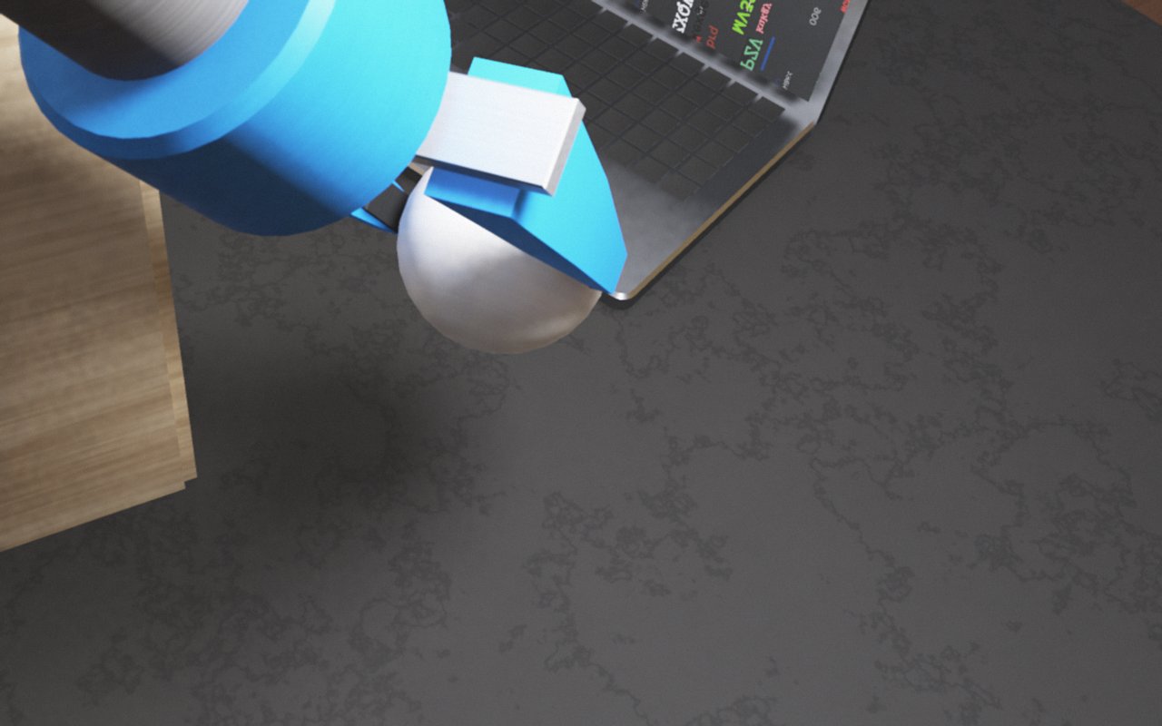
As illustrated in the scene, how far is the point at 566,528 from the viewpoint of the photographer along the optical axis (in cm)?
56.2

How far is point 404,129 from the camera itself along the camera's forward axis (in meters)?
0.27

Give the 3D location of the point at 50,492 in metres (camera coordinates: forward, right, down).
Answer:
(0.504, -0.207, 0.051)

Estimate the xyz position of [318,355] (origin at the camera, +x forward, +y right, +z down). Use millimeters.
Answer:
(603, -123, -4)

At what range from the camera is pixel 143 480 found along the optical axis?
20.81 inches

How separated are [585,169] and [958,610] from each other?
1.112 feet

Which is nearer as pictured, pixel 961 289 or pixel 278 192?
pixel 278 192

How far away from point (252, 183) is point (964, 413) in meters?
0.47

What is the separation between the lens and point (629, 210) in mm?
681

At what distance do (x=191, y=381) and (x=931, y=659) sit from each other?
0.35 metres

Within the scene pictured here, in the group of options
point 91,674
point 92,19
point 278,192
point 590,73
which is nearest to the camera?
point 92,19

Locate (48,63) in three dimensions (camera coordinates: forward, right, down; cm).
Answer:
(25.1, -10.4, -5.8)

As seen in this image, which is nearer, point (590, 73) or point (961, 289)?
point (961, 289)

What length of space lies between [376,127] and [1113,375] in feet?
1.72

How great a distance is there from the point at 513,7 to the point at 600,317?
0.792 feet

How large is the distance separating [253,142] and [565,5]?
0.58 m

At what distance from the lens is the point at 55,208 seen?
0.41 meters

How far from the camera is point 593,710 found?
510 mm

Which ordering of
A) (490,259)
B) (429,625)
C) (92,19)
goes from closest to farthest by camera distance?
1. (92,19)
2. (490,259)
3. (429,625)

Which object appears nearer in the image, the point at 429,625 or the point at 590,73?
the point at 429,625

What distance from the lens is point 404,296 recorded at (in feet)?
2.08

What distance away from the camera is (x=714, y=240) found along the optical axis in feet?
2.28

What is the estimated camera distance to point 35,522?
1.683 feet
